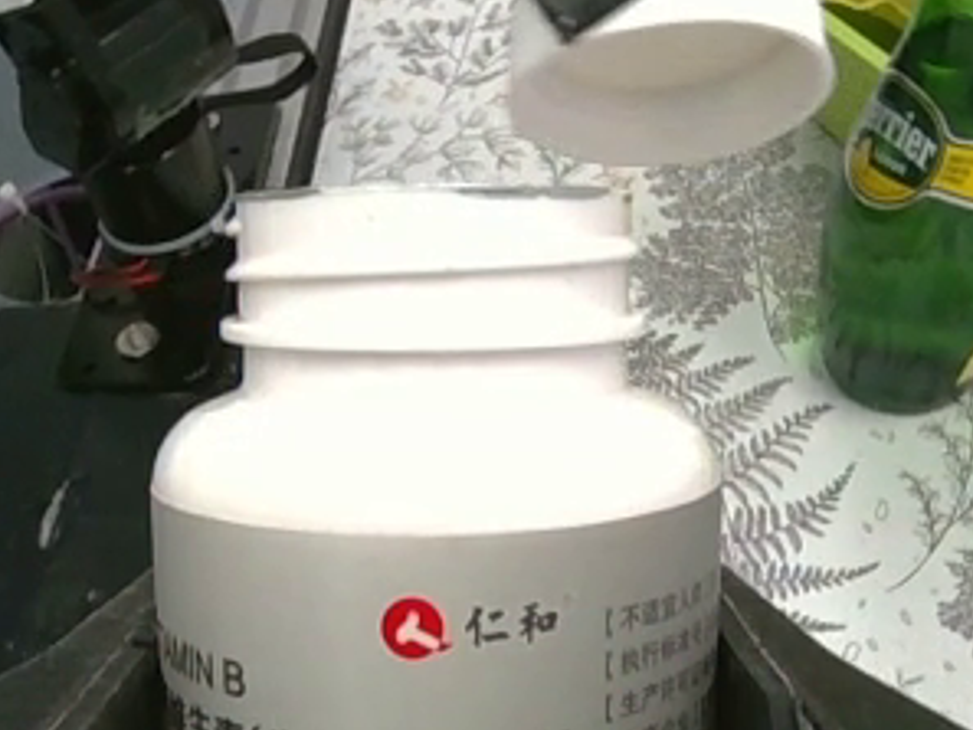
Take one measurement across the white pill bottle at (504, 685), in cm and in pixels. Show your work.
Real span: about 4.5 cm
Opposite edges: (165, 685), (712, 685)
Span in pixels = 712 - 165 = 547 px
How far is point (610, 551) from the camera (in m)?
0.096
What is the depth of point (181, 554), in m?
0.103
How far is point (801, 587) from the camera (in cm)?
44.0
